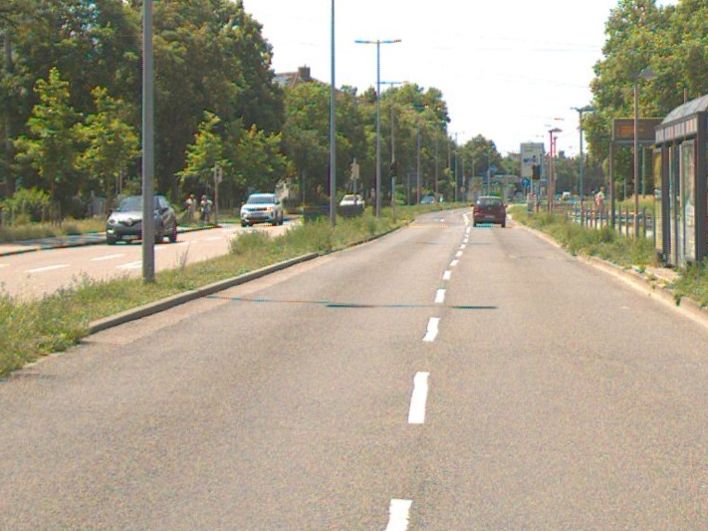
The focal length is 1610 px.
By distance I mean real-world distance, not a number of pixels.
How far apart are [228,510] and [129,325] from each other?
34.8 ft

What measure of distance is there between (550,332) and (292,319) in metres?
3.20

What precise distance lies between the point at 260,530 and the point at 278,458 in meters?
1.85

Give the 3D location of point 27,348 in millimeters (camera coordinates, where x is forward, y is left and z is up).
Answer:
(14364, 2776, -665)

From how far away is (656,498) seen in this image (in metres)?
8.10

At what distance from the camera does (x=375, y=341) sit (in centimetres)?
1669

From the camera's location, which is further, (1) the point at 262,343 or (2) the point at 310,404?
(1) the point at 262,343

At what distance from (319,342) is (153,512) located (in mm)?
8618

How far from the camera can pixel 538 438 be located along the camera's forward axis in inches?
398

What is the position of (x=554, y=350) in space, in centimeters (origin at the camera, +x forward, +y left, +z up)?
(1566, -196, -79)

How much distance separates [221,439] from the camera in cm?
1017

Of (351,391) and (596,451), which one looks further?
(351,391)

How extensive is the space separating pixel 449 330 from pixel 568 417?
22.8 ft

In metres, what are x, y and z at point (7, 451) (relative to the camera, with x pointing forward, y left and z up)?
(9.80, 2.00, -1.03)

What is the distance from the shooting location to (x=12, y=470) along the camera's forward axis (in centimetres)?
921

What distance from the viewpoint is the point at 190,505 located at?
26.8ft

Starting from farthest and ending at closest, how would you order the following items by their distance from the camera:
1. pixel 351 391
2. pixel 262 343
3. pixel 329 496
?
pixel 262 343, pixel 351 391, pixel 329 496

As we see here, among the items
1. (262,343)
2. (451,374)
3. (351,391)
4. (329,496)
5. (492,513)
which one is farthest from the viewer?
(262,343)

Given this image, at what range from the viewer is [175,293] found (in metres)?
22.6

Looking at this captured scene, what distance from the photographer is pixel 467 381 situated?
1324 centimetres

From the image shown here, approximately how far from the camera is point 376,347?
633 inches

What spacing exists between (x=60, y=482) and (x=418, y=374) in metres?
5.22

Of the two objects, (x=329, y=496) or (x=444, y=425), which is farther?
(x=444, y=425)
